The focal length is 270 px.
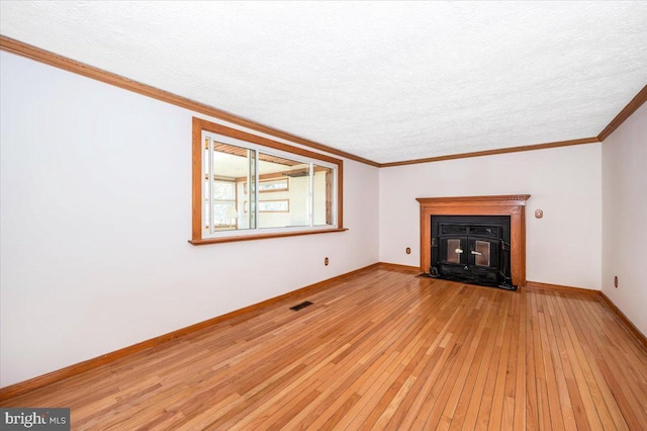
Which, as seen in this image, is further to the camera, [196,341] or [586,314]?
[586,314]

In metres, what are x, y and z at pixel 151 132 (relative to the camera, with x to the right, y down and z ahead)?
(-1.56, -0.76, 2.45)

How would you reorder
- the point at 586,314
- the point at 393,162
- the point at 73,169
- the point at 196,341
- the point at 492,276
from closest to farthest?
the point at 73,169 < the point at 196,341 < the point at 586,314 < the point at 492,276 < the point at 393,162

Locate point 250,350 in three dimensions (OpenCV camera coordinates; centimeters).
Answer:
(-65, 120, 241)

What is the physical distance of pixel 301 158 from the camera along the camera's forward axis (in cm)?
421

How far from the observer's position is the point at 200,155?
2.79m

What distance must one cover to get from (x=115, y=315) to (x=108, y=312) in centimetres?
6

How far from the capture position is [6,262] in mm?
1773

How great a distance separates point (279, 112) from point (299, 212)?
2017 millimetres

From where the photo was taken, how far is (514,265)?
444cm

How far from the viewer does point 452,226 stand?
5.01 metres

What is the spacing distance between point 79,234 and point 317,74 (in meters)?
2.21

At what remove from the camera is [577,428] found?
1.54 metres

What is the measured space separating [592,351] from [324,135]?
11.9ft

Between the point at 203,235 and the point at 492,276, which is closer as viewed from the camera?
the point at 203,235

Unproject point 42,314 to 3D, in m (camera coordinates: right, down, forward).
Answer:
(-1.99, 0.70, 1.92)

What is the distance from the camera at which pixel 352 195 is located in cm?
520

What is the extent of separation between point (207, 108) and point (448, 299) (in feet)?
12.6

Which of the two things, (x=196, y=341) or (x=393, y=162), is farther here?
(x=393, y=162)

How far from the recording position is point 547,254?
4.25m

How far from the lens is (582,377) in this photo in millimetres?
2002

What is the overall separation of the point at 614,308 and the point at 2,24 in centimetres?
607

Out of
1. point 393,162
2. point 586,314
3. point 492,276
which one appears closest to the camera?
point 586,314
